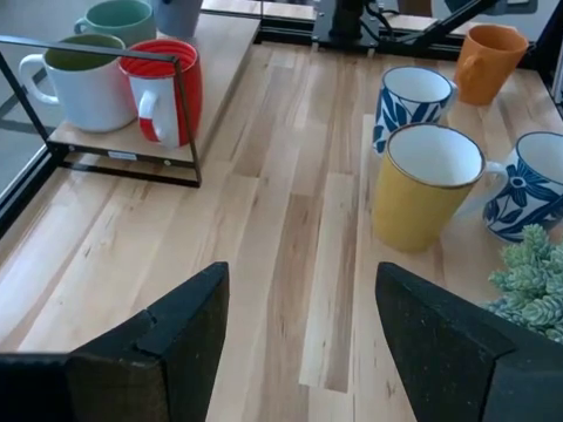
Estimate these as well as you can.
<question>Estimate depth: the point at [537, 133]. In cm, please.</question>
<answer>~41.4cm.</answer>
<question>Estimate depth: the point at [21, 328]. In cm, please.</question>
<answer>~36.2cm.</answer>
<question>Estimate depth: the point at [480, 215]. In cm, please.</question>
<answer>~48.1cm.</answer>
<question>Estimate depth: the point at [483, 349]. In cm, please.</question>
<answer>~6.4cm.</answer>
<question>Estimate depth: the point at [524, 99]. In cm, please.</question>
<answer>~65.7cm.</answer>
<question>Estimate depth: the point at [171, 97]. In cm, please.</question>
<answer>~39.7cm.</answer>
